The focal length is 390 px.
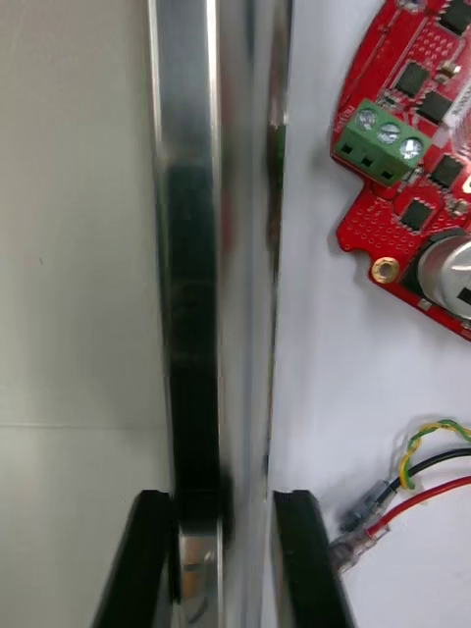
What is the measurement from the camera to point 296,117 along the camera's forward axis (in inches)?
3.38

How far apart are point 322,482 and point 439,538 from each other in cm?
4.3

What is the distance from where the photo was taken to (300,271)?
96mm

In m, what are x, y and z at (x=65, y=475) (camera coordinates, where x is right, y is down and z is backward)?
(-0.049, 0.049, -0.117)

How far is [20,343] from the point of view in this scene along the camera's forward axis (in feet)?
0.342

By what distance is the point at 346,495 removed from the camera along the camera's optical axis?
115 mm

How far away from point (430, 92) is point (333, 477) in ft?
0.331

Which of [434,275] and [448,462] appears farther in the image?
[448,462]

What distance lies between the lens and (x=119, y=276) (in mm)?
98

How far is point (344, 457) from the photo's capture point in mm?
111

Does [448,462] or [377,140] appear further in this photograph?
[448,462]

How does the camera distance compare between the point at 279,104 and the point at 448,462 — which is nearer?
the point at 279,104

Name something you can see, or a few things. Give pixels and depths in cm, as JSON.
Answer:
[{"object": "circuit board", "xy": [421, 147], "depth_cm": 7.1}]

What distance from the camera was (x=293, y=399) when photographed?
0.349 feet

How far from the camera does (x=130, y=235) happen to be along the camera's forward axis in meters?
0.095

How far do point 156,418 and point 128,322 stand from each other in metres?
0.029

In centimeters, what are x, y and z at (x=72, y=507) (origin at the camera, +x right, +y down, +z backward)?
(-4.9, 6.1, -12.1)

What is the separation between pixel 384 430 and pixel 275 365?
1.46 inches
